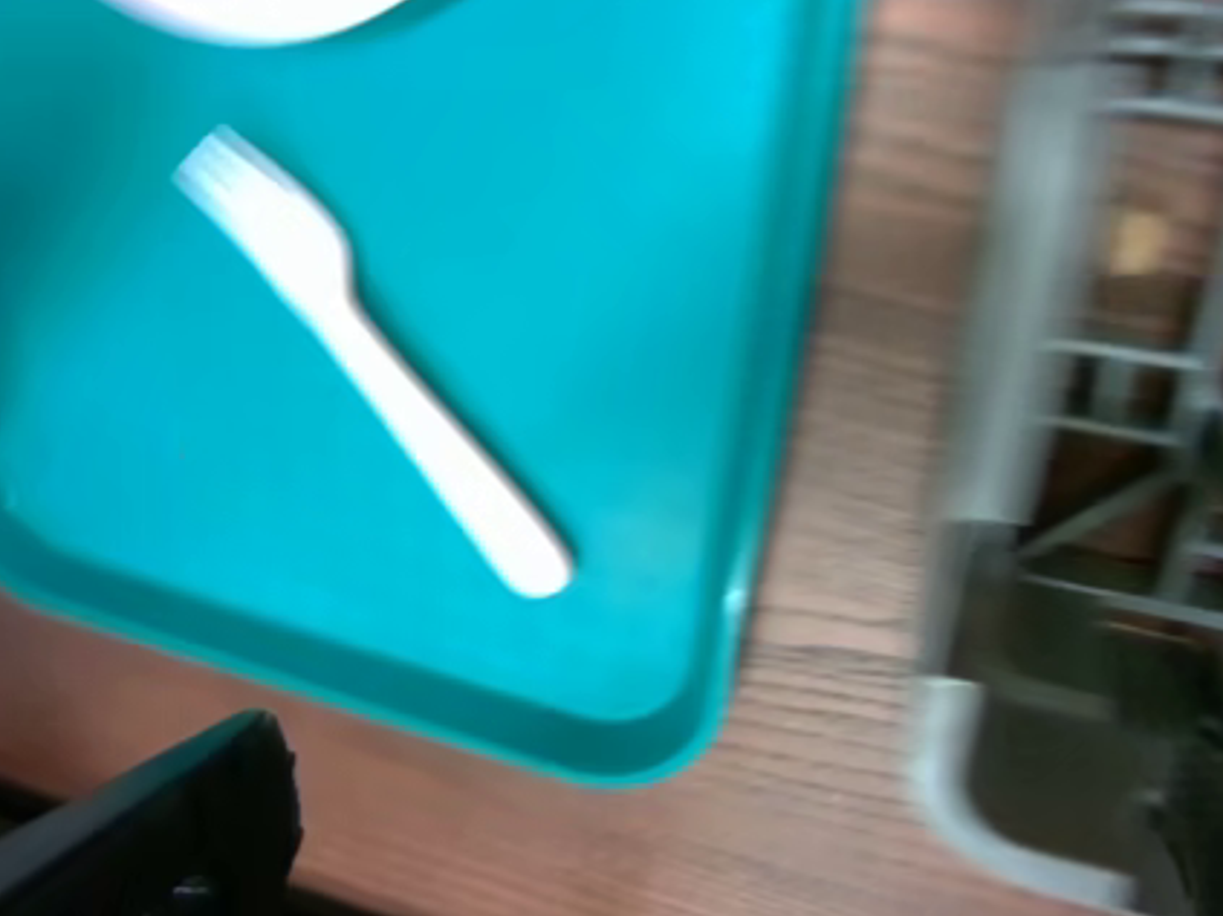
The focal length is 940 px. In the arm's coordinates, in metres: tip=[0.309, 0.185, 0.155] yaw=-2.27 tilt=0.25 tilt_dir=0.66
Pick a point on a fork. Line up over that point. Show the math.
Fork: at (250, 195)
Going straight down, the gripper lands at: (886, 330)
Error right in the image ≈ -0.179 m
Error up in the image ≈ 0.030 m
Image right, in the arm's axes = (cos(yaw), sin(yaw)) = (cos(-2.27), sin(-2.27)) = (-0.644, -0.765)
Image up, in the arm's axes = (-sin(yaw), cos(yaw)) = (0.765, -0.644)
Move = error right × image right + error up × image up = -0.179 × (-0.644, -0.765) + 0.030 × (0.765, -0.644) = (0.138, 0.118) m
Target = tip + move = (0.309, 0.185) + (0.138, 0.118) = (0.447, 0.303) m
Length of the move = √(0.138² + 0.118²) = 0.182 m
Lined up before the move (within 0.02 m)? 0.182 ≥ 0.02, so no
